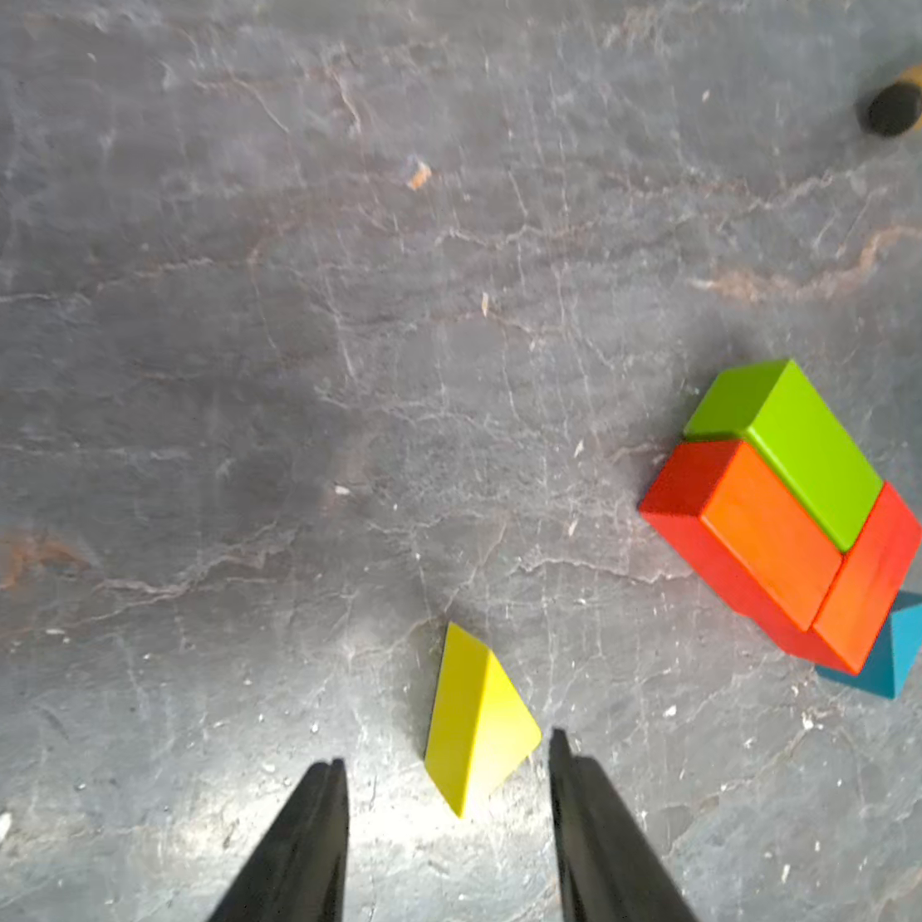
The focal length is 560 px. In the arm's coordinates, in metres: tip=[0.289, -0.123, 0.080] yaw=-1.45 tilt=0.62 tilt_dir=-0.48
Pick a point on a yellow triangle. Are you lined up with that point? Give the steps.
Yellow triangle: at (479, 724)
Spot straight below the gripper: (354, 682)
Error right in the picture ≈ 0.028 m
Error up in the picture ≈ -0.007 m
Picture right, in the arm's axes = (cos(yaw), sin(yaw)) = (cos(-1.45), sin(-1.45)) = (0.121, -0.993)
Picture up, in the arm's axes = (-sin(yaw), cos(yaw)) = (0.993, 0.121)
Move = error right × picture right + error up × picture up = 0.028 × (0.121, -0.993) + (-0.007) × (0.993, 0.121) = (-0.004, -0.029) m
Target = tip + move = (0.289, -0.123) + (-0.004, -0.029) = (0.285, -0.152) m
Distance to move = √((-0.004)² + (-0.029)²) = 0.029 m
Lined up (within 0.02 m)? 0.029 ≥ 0.02, so no
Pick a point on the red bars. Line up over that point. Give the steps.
Red bars: at (762, 554)
Spot straight below the gripper: (354, 682)
Error right in the picture ≈ 0.123 m
Error up in the picture ≈ 0.031 m
Picture right, in the arm's axes = (cos(yaw), sin(yaw)) = (cos(-1.45), sin(-1.45)) = (0.121, -0.993)
Picture up, in the arm's axes = (-sin(yaw), cos(yaw)) = (0.993, 0.121)
Move = error right × picture right + error up × picture up = 0.123 × (0.121, -0.993) + 0.031 × (0.993, 0.121) = (0.046, -0.118) m
Target = tip + move = (0.289, -0.123) + (0.046, -0.118) = (0.335, -0.241) m
Distance to move = √(0.046² + (-0.118)²) = 0.127 m
Lined up before moving (within 0.02 m)? 0.127 ≥ 0.02, so no
